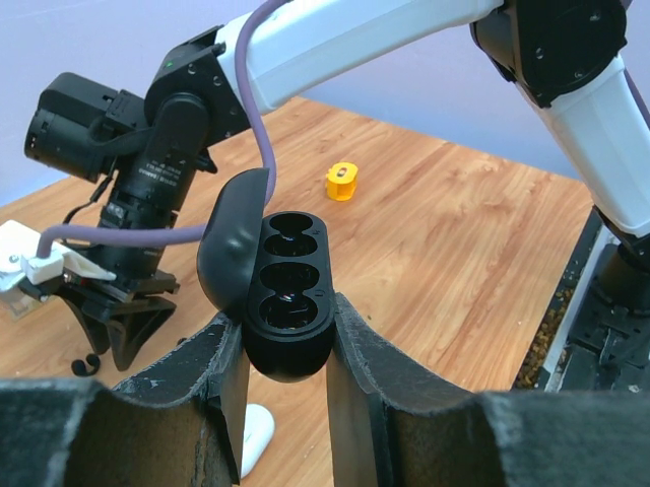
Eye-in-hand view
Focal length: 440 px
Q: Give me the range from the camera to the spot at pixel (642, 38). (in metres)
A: 0.640 m
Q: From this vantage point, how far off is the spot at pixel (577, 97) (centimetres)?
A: 33.2 cm
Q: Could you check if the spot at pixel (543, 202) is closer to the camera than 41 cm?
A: no
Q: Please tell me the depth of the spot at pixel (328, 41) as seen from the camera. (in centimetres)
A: 28.6 cm
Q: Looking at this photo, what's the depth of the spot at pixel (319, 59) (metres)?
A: 0.293 m
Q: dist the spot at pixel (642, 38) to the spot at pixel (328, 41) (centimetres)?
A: 58.4 cm
